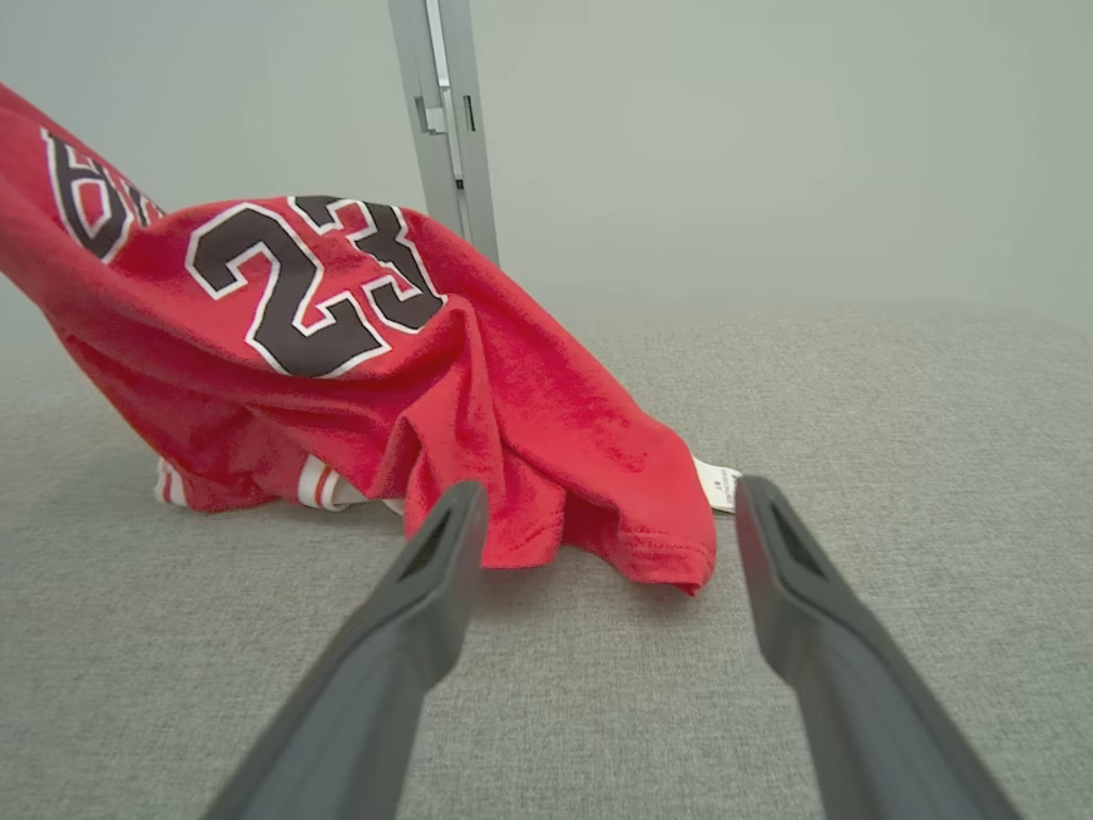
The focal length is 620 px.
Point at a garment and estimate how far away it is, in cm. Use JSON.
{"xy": [301, 336], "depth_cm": 23.4}
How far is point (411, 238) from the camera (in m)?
0.266
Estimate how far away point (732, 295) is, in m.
0.786
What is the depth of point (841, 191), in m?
0.718
